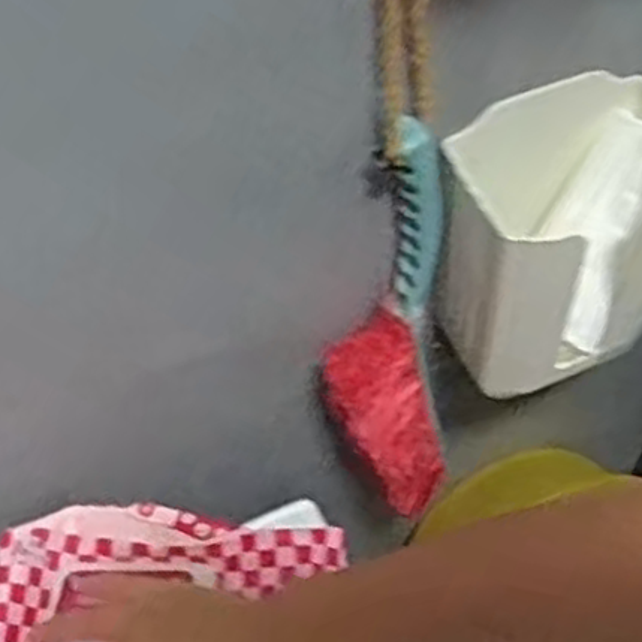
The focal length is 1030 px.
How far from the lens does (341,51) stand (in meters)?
0.518

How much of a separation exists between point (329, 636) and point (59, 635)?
163 millimetres

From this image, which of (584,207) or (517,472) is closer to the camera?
(584,207)

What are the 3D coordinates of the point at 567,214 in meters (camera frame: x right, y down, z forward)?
(0.160, -0.069, 0.667)

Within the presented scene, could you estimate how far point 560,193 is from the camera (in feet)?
2.166

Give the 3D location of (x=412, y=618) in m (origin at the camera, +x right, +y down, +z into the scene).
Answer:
(0.040, 0.131, 0.443)

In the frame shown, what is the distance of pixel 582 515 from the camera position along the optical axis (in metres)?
0.415

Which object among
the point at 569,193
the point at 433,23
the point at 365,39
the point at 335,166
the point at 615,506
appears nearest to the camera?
the point at 615,506

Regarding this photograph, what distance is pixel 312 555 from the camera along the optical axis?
0.617 metres

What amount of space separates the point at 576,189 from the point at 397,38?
7.87 inches

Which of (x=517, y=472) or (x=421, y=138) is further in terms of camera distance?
(x=517, y=472)

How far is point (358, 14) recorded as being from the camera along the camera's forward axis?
19.63 inches

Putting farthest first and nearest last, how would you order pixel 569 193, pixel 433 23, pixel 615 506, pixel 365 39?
1. pixel 433 23
2. pixel 569 193
3. pixel 365 39
4. pixel 615 506

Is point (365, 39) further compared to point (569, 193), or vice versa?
point (569, 193)

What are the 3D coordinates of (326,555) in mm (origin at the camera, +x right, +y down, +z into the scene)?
(3, 142, 618)

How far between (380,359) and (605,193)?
177mm

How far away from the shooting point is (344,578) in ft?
1.495

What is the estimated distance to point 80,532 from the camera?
0.634 meters

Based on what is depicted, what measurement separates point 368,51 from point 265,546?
0.289 meters

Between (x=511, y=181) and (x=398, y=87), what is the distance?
0.151 m

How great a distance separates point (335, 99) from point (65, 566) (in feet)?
1.029

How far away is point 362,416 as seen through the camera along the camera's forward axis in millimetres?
688

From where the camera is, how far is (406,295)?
0.648 m
